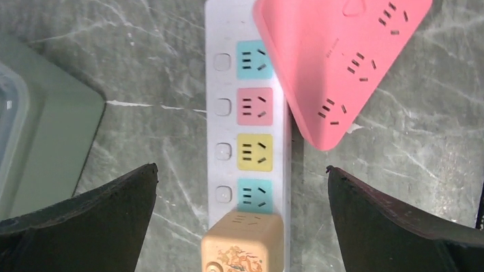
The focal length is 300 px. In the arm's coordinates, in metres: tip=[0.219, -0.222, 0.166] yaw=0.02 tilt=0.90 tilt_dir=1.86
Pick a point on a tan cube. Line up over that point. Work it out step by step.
Tan cube: at (243, 241)
Going straight down, the gripper lands at: (293, 150)
Error right in the picture ≈ -0.022 m
Error up in the picture ≈ -0.064 m
Picture right, in the arm's axes = (cos(yaw), sin(yaw)) = (cos(0.02), sin(0.02)) = (1.000, 0.020)
Picture up, in the arm's axes = (-sin(yaw), cos(yaw)) = (-0.020, 1.000)
Move = error right × picture right + error up × picture up = -0.022 × (1.000, 0.020) + (-0.064) × (-0.020, 1.000) = (-0.021, -0.064) m
Target = tip + move = (0.219, -0.222) + (-0.021, -0.064) = (0.198, -0.286) m
Length of the move = √((-0.021)² + (-0.064)²) = 0.067 m
Already lined up (within 0.02 m)? 0.067 ≥ 0.02, so no
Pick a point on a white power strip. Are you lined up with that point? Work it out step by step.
White power strip: at (247, 106)
Going straight down, the gripper lands at: (293, 150)
Error right in the picture ≈ -0.039 m
Error up in the picture ≈ 0.040 m
Picture right, in the arm's axes = (cos(yaw), sin(yaw)) = (cos(0.02), sin(0.02)) = (1.000, 0.020)
Picture up, in the arm's axes = (-sin(yaw), cos(yaw)) = (-0.020, 1.000)
Move = error right × picture right + error up × picture up = -0.039 × (1.000, 0.020) + 0.040 × (-0.020, 1.000) = (-0.040, 0.039) m
Target = tip + move = (0.219, -0.222) + (-0.040, 0.039) = (0.179, -0.183) m
Length of the move = √((-0.040)² + 0.039²) = 0.056 m
Lined up (within 0.02 m)? 0.056 ≥ 0.02, so no
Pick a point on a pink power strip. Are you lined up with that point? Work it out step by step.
Pink power strip: at (337, 30)
Going straight down, the gripper lands at: (293, 150)
Error right in the picture ≈ 0.041 m
Error up in the picture ≈ 0.095 m
Picture right, in the arm's axes = (cos(yaw), sin(yaw)) = (cos(0.02), sin(0.02)) = (1.000, 0.020)
Picture up, in the arm's axes = (-sin(yaw), cos(yaw)) = (-0.020, 1.000)
Move = error right × picture right + error up × picture up = 0.041 × (1.000, 0.020) + 0.095 × (-0.020, 1.000) = (0.039, 0.096) m
Target = tip + move = (0.219, -0.222) + (0.039, 0.096) = (0.258, -0.126) m
Length of the move = √(0.039² + 0.096²) = 0.104 m
Lined up (within 0.02 m)? 0.104 ≥ 0.02, so no
